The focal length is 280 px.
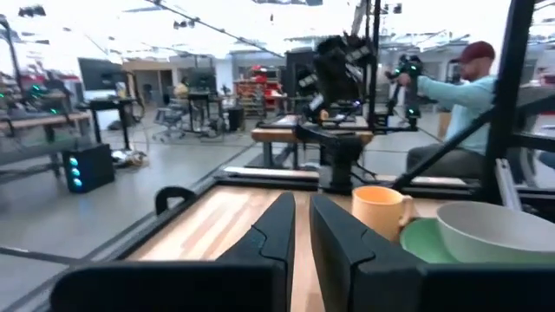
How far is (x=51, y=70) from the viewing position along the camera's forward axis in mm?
4011

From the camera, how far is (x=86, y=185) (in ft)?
10.017

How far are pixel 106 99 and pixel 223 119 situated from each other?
2169 mm

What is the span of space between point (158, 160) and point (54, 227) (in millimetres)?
1962

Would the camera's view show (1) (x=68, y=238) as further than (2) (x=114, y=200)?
No

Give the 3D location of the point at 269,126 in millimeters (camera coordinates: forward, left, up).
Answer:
(1912, 71, 219)

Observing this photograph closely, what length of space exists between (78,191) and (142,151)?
1.798 metres

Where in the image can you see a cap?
(478, 50)

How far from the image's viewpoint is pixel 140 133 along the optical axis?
5212mm

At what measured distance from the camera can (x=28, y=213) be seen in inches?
102.30

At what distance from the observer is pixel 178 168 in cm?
386.1

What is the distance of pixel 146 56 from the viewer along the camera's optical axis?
5137mm

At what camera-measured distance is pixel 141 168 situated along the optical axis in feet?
12.769

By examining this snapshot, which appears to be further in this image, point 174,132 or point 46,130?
point 174,132

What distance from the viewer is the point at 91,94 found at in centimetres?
355.8

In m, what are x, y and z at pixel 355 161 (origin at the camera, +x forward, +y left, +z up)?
(0.770, -0.206, -0.009)

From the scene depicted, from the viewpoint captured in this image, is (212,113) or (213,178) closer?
(213,178)

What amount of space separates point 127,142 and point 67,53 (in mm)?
1666
